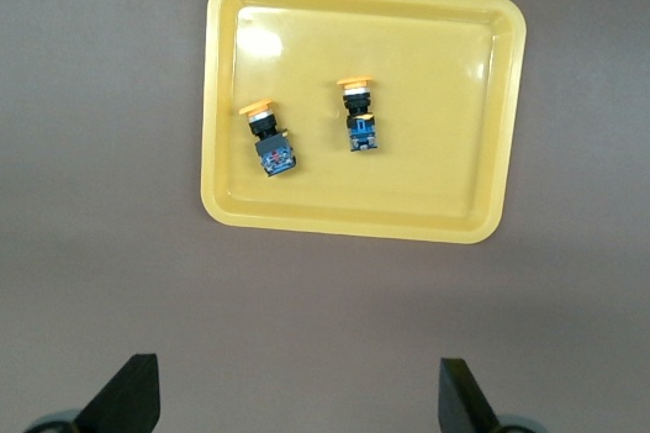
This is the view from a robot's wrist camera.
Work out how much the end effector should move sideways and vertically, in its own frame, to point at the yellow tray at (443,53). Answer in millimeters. 134 to the right, then 172 up
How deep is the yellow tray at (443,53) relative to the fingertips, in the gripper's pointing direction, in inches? 15.0
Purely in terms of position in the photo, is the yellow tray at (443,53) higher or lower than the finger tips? higher
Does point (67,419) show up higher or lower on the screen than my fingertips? lower
